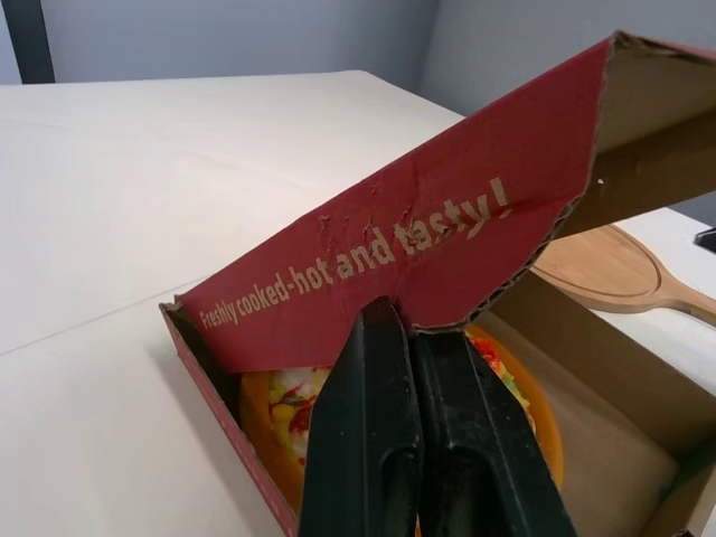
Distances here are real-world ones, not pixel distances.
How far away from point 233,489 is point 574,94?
0.198 meters

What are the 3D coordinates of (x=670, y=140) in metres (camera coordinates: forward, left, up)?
(0.124, -0.089, 0.036)

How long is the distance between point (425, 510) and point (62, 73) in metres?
0.887

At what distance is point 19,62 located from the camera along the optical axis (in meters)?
0.657

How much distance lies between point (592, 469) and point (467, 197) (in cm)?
22.8

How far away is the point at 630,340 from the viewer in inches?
10.65

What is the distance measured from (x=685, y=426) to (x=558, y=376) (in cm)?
7.2

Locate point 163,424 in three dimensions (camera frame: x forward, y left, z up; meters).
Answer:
(0.209, 0.095, -0.076)

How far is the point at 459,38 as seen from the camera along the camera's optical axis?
2.768 ft

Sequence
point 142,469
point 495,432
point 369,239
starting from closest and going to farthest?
point 495,432 → point 369,239 → point 142,469

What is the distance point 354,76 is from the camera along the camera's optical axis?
0.845 m

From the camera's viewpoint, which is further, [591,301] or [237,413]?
[591,301]

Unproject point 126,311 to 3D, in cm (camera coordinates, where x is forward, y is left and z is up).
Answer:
(26.1, 14.0, -2.6)

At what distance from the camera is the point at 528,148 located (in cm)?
7.3

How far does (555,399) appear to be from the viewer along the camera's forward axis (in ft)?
0.903

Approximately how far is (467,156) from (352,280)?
0.150 ft

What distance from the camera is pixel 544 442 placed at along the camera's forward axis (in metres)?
0.222

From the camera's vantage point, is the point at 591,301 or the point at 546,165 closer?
the point at 546,165

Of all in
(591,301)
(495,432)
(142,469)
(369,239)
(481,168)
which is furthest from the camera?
(591,301)

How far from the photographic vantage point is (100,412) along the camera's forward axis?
20.7cm

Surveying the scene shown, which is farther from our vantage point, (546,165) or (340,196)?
(340,196)

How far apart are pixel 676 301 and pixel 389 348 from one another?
1.433ft

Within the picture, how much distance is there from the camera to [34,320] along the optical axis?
0.243m
